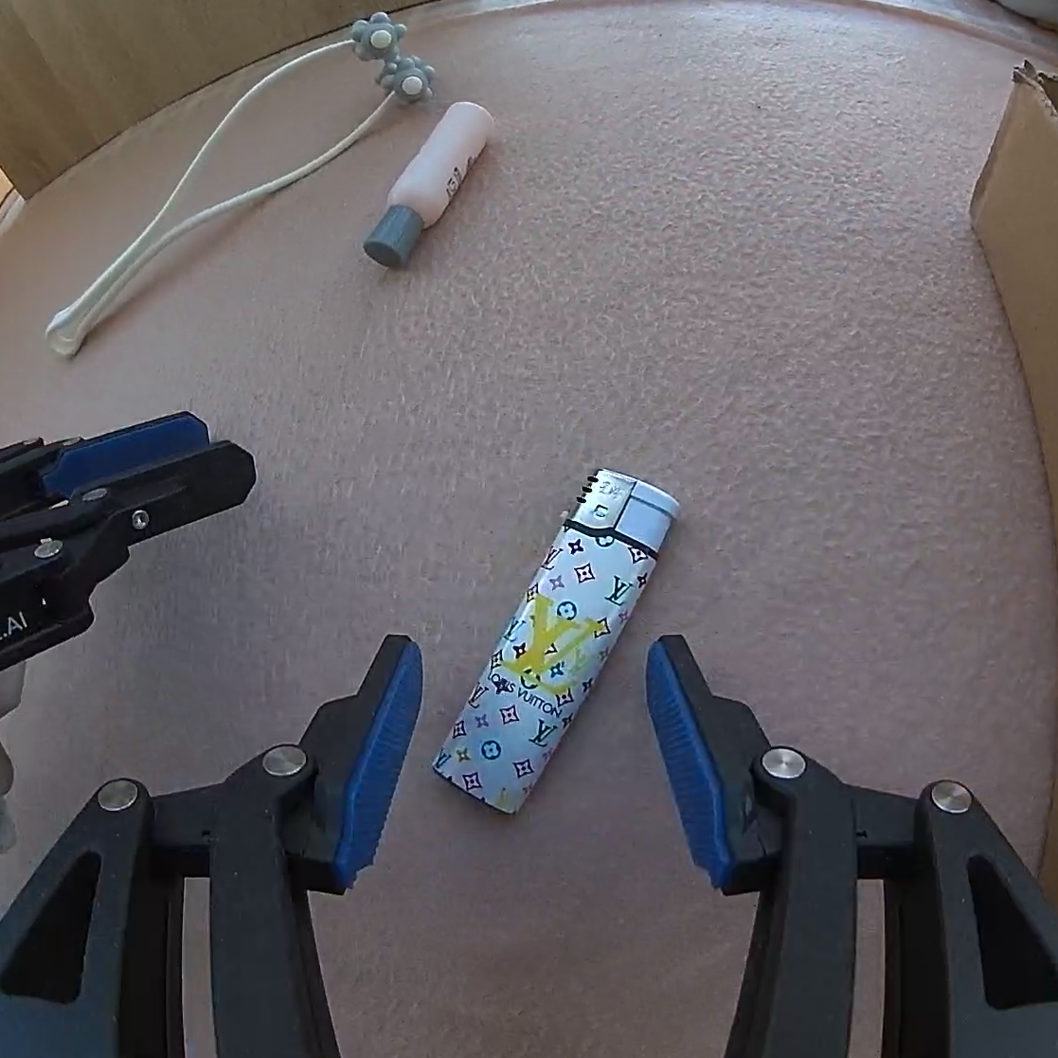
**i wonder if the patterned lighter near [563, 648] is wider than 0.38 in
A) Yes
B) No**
A)

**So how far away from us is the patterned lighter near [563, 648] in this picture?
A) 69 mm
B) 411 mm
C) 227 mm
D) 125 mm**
D)

